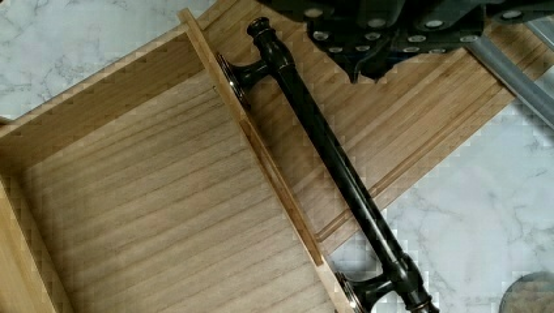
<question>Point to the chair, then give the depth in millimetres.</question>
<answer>not in frame</answer>
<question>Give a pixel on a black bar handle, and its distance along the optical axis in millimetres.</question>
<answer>(327, 162), 366 millimetres</answer>
